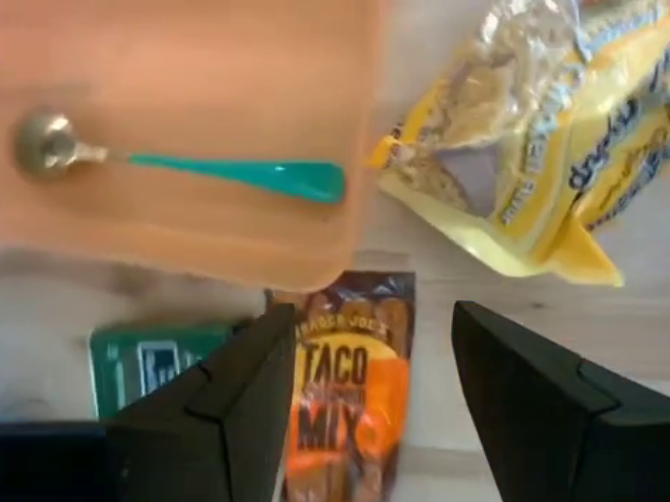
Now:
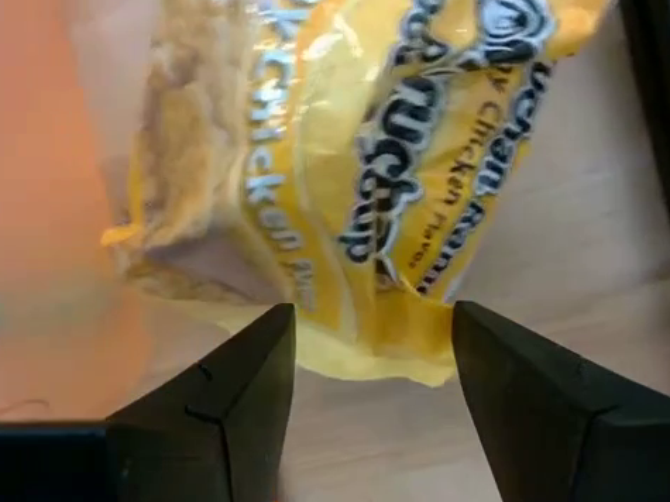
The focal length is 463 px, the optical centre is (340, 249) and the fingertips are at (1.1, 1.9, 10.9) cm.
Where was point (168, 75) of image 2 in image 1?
[483, 58]
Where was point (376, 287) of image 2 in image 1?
[568, 213]
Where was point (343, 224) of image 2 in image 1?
[578, 161]
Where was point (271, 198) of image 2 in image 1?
[545, 136]
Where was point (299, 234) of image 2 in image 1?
[542, 163]
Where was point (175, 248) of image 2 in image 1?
[456, 153]
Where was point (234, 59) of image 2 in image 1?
[543, 62]
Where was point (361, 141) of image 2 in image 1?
[610, 120]
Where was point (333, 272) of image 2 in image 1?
[549, 193]
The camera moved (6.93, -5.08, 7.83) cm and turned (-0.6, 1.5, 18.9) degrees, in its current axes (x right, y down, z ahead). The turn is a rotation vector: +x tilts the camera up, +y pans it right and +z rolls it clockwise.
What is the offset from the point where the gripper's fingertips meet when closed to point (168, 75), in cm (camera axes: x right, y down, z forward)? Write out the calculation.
Match in image 1: (483, 58)
Lens distortion: small
With the camera's turn undone = (483, 58) rotated by (0.6, -1.5, -18.9) degrees = (401, 19)
Shift in x = 401 - 168 = 233 px
Pixels from centre = 401 - 340 = 61 px
Depth = (focal length × move right - pixels from centre × move ahead) / shift = (463 × 6.93 - 61 × 7.83) / 233 = (3208.59 - 477.63) / 233 = 2730.96 / 233 = 11.7 cm
Right of the camera = (x - centre x) × depth / focal length = (168 - 340) × 11.7 / 463 = -4.3 cm
Down from the camera = (y - centre y) × depth / focal length = (75 - 249) × 11.7 / 463 = -4.4 cm
Offset = (right, down, depth) - fingertips = (-4.3, -4.4, 11.7) - (1.1, 1.9, 10.9) = (-5.4, -6.3, 0.8) cm
Between the fingers? no
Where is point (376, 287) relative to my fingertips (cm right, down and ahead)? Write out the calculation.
Match in image 1: (568, 213)
Lens distortion: small
With the camera's turn undone = (568, 213) rotated by (0.6, -1.5, -18.9) degrees = (529, 139)
Shift in x = 529 - 376 = 153 px
Pixels from centre = 529 - 340 = 189 px
Depth = (focal length × move right - pixels from centre × move ahead) / shift = (463 × 6.93 - 189 × 7.83) / 153 = (3208.59 - 1479.87) / 153 = 1728.72 / 153 = 11.3 cm
Right of the camera = (x - centre x) × depth / focal length = (376 - 340) × 11.3 / 463 = 0.9 cm
Down from the camera = (y - centre y) × depth / focal length = (287 - 249) × 11.3 / 463 = 0.9 cm
Offset = (right, down, depth) - fingertips = (0.9, 0.9, 11.3) - (1.1, 1.9, 10.9) = (-0.2, -1.0, 0.4) cm
Between the fingers? maybe
